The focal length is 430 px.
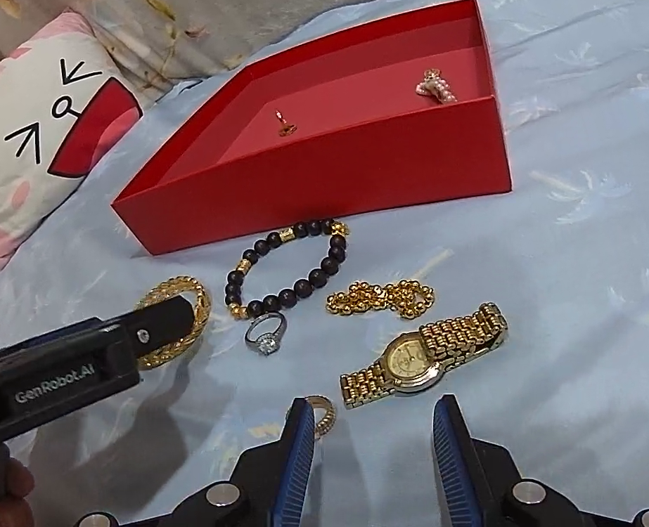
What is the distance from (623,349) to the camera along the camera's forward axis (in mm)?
112

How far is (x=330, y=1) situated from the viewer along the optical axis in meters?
0.558

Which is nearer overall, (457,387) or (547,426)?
(547,426)

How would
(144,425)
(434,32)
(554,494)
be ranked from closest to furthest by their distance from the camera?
(554,494)
(144,425)
(434,32)

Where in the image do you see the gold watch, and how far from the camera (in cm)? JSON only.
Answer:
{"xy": [422, 355], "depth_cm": 14.2}

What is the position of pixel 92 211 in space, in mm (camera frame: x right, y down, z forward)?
(-277, -66, 464)

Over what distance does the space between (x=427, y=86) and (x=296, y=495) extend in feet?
0.921

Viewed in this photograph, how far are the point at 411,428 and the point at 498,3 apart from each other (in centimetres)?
44.3

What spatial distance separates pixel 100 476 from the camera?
169 millimetres

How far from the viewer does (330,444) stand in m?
0.137

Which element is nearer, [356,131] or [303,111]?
[356,131]

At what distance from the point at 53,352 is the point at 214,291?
0.119 metres

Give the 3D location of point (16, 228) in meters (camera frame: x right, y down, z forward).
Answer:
(-0.484, -0.067, 0.556)

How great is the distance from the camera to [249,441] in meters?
0.149

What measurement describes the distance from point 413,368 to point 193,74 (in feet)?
2.346

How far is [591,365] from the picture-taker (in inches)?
4.50

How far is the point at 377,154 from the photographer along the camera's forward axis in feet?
0.638

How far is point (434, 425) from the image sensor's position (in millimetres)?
115
